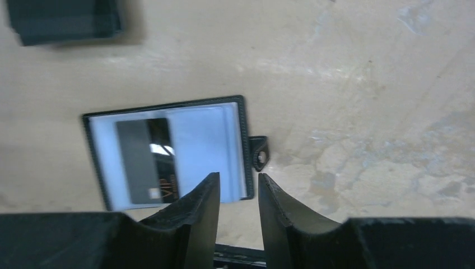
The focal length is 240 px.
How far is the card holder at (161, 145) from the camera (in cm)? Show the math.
Physical span ~ 17.1 cm
Edges: (94, 166), (267, 144)
Span in pixels = sqrt((267 - 94)**2 + (166 - 144)**2) = 174 px
Distance = focal length * physical span / span in pixels = 240 * 17.1 / 174 = 23.6 cm
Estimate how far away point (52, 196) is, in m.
0.26
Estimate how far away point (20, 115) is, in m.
0.24
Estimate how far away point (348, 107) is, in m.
0.23
